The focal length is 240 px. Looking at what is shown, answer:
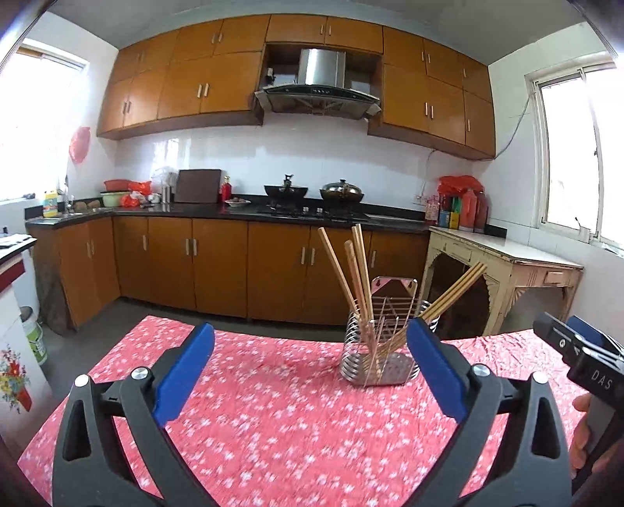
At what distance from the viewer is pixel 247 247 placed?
139.3 cm

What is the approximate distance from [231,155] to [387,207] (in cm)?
134.4

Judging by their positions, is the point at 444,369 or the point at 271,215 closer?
the point at 444,369

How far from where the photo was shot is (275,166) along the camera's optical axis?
1.801 meters

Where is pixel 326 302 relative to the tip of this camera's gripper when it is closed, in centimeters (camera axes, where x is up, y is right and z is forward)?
(-27.1, 9.4, 137.0)

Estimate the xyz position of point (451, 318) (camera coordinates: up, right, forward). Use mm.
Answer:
(-340, 732, 1071)

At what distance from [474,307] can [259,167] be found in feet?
5.798

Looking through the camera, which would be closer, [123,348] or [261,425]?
[261,425]

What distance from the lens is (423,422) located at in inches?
9.87

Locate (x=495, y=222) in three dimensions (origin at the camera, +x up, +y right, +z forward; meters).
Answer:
(0.252, 1.513, 1.539)

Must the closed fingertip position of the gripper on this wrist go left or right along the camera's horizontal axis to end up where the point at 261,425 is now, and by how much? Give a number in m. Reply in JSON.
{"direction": "left", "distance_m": 0.063}

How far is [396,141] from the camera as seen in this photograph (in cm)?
177.5

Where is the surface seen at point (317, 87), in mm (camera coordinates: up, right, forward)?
(1048, 40, 1264)

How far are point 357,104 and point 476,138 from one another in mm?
1015

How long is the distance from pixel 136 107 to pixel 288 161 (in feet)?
4.609

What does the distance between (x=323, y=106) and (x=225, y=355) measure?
168.6 cm

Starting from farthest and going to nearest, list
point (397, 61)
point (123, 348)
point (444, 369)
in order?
point (397, 61)
point (123, 348)
point (444, 369)

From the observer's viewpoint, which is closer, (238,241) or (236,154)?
(238,241)

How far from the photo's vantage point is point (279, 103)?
4.889ft

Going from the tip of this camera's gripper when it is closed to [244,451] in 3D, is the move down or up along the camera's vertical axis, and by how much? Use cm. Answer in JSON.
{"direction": "down", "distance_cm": 19.4}

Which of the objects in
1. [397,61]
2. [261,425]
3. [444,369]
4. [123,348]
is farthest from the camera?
[397,61]

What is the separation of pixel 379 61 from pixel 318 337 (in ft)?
6.716

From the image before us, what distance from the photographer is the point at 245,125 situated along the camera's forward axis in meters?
1.697

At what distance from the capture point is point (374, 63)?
4.652 feet

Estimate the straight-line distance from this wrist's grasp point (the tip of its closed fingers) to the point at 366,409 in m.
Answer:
0.256

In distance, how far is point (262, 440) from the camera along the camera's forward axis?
0.727 ft

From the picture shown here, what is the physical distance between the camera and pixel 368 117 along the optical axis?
1669 mm
